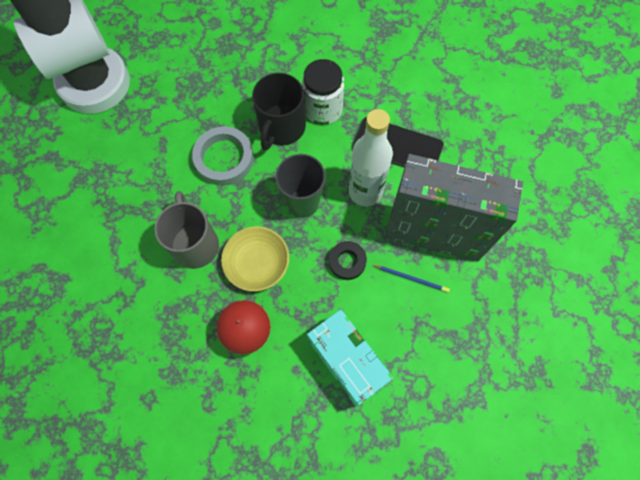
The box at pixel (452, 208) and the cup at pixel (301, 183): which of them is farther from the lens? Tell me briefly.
The cup is further away.
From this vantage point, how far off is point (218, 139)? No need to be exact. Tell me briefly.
Point (218, 139) sits about 0.95 m away.
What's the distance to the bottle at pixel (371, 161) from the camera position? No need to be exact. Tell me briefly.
I'd say 0.77 m.
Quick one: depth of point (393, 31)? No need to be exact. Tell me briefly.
Around 1.04 m.
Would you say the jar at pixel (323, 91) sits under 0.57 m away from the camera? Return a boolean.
false
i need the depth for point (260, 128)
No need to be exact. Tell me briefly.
Its depth is about 0.94 m.
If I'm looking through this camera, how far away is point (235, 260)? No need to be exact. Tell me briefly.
Estimated at 0.88 m.
